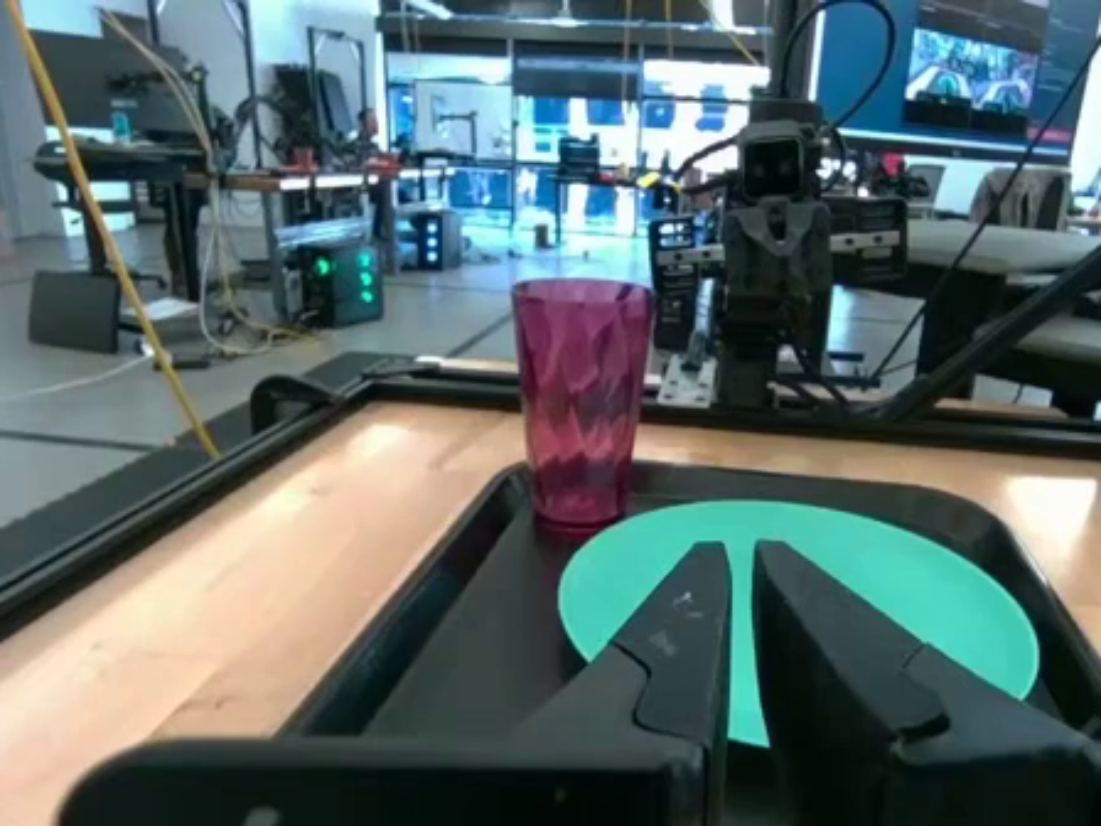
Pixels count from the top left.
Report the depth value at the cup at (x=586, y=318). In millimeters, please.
467 millimeters from the camera.

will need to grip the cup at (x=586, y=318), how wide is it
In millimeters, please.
That'd be about 73 millimeters.

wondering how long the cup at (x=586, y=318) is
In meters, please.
My estimate is 0.161 meters.

